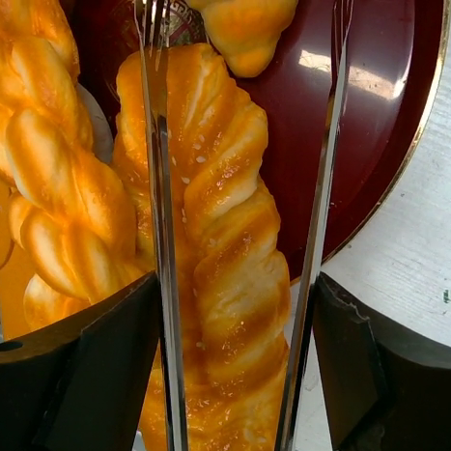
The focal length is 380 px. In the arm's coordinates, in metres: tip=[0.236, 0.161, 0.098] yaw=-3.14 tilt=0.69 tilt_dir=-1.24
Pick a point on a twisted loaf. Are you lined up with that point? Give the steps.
Twisted loaf: at (224, 241)
Going straight down, the gripper lands at: (257, 257)
Error right in the image ≈ -0.016 m
Error up in the image ≈ 0.007 m
Image right, in the arm's axes = (cos(yaw), sin(yaw)) = (cos(-3.14), sin(-3.14)) = (-1.000, -0.002)
Image up, in the arm's axes = (-sin(yaw), cos(yaw)) = (0.002, -1.000)
Move = error right · image right + error up · image up = -0.016 · (-1.000, -0.002) + 0.007 · (0.002, -1.000) = (0.016, -0.007) m
Goal = tip + move = (0.236, 0.161) + (0.016, -0.007) = (0.252, 0.154) m
Length of the move = √(0.016² + (-0.007)²) = 0.017 m
Lined up (within 0.02 m)? 0.017 < 0.02, so yes
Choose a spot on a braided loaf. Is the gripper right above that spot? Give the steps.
Braided loaf: at (31, 155)
Going straight down, the gripper lands at: (257, 257)
Error right in the image ≈ -0.093 m
Error up in the image ≈ 0.047 m
Image right, in the arm's axes = (cos(yaw), sin(yaw)) = (cos(-3.14), sin(-3.14)) = (-1.000, -0.002)
Image up, in the arm's axes = (-sin(yaw), cos(yaw)) = (0.002, -1.000)
Move = error right · image right + error up · image up = -0.093 · (-1.000, -0.002) + 0.047 · (0.002, -1.000) = (0.093, -0.047) m
Goal = tip + move = (0.236, 0.161) + (0.093, -0.047) = (0.329, 0.114) m
Length of the move = √(0.093² + (-0.047)²) = 0.104 m
Lined up (within 0.02 m)? 0.104 ≥ 0.02, so no
